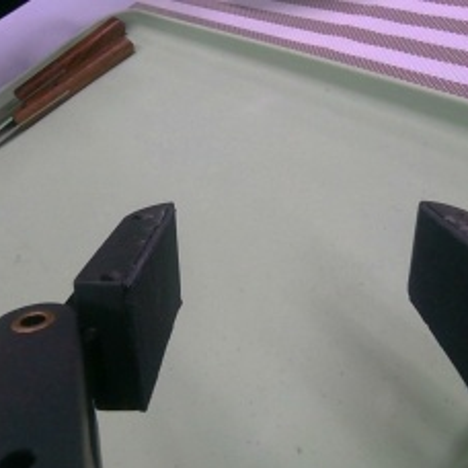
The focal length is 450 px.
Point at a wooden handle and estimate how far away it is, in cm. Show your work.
Pixel: (35, 107)
Endpoints: (17, 120), (131, 42)
Apparent size = √((131 − 17)² + (120 − 42)²) = 138 px
Real size ≈ 9.6 cm
Distance from the camera = focal length × real size / apparent size = 450 × 9.6 / 138 = 31.3 cm
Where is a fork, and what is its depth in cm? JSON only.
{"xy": [58, 83], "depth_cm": 31.4}
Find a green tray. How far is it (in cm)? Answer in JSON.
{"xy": [296, 148], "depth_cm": 20.9}
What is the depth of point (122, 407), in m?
0.080
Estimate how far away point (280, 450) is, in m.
0.132
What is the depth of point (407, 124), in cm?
19.6
